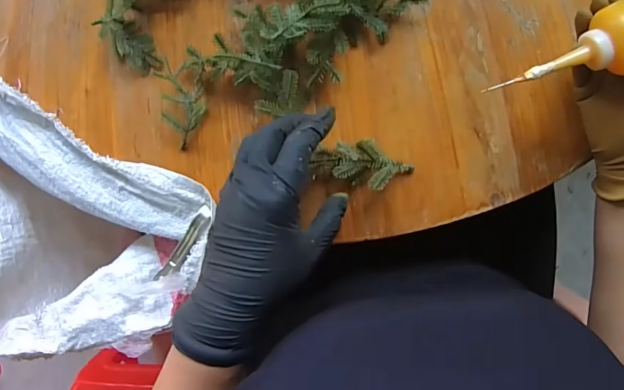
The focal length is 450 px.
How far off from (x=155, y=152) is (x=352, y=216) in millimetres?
188

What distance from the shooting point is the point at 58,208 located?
0.541 m

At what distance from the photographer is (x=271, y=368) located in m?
0.261

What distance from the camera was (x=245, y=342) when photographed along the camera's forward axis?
29.9 cm

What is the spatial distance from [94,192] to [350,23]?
284 millimetres

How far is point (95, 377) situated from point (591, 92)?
2.765 ft

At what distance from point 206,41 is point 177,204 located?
5.99 inches

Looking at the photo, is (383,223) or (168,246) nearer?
(383,223)

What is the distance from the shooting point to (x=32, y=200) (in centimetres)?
50.3

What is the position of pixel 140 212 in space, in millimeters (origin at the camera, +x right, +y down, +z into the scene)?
(-157, 15, 387)

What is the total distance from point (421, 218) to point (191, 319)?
0.202 metres

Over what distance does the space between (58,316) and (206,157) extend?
0.741 feet

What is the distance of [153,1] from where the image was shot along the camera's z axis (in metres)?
0.389

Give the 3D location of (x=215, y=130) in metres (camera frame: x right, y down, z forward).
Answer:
(-0.085, -0.058, 0.383)

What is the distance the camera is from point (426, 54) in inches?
14.34

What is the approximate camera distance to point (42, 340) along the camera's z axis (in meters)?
0.374

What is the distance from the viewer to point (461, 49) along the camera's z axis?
362mm

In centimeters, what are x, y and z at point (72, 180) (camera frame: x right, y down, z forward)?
(-23.7, -1.7, 39.4)

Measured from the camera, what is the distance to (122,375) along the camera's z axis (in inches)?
27.19
